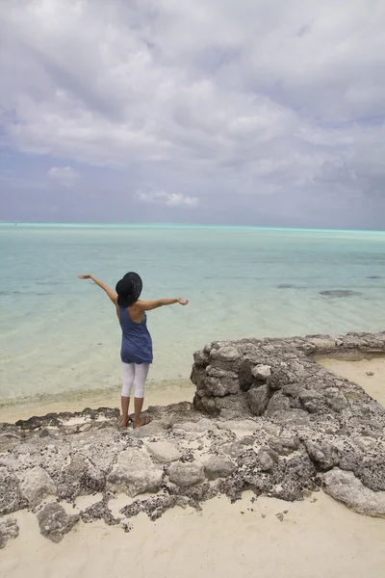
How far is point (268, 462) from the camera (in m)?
3.512
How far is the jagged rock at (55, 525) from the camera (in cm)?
294.7
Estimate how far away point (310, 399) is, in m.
4.832
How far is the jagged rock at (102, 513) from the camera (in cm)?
302.0
